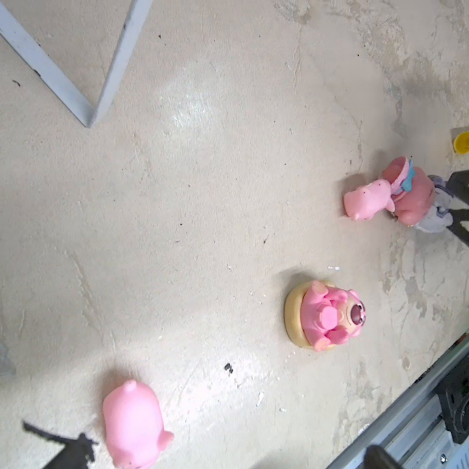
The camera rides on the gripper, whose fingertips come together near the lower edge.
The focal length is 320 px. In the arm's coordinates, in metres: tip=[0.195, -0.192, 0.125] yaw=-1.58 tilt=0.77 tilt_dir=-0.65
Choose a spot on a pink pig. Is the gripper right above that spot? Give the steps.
Pink pig: at (134, 422)
Where the gripper would land: (135, 402)
Error right in the picture ≈ -0.001 m
Error up in the picture ≈ -0.009 m
Picture right, in the arm's axes = (cos(yaw), sin(yaw)) = (cos(-1.58), sin(-1.58)) = (-0.009, -1.000)
Picture up, in the arm's axes = (-sin(yaw), cos(yaw)) = (1.000, -0.009)
Move = error right × picture right + error up × picture up = -0.001 × (-0.009, -1.000) + (-0.009) × (1.000, -0.009) = (-0.009, 0.001) m
New position = tip + move = (0.195, -0.192) + (-0.009, 0.001) = (0.186, -0.191) m
Distance to move = √((-0.009)² + 0.001²) = 0.009 m
Lined up (within 0.02 m)? 0.009 < 0.02, so yes
